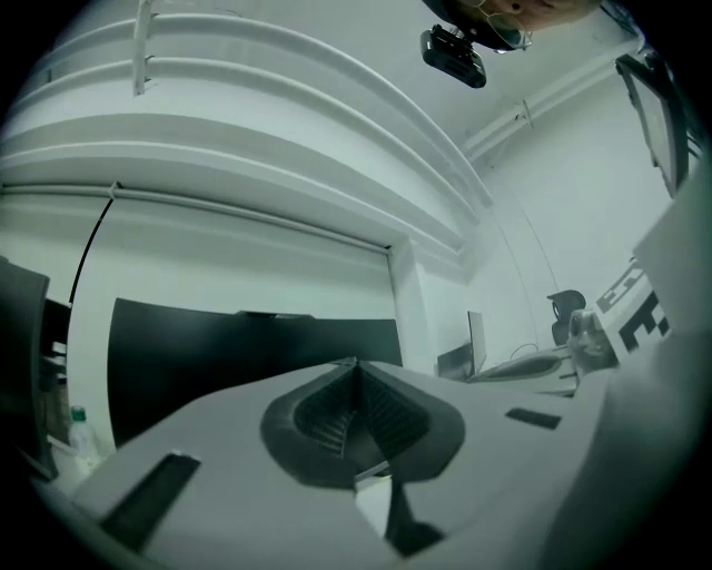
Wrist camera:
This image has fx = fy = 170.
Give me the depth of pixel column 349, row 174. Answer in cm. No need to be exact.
85 centimetres
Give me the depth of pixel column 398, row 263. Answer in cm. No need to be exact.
115 centimetres
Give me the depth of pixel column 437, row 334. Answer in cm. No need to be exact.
99 centimetres
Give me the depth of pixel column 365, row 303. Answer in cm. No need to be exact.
97 centimetres
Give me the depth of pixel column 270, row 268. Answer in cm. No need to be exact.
72 centimetres
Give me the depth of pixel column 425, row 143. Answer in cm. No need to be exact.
149 centimetres
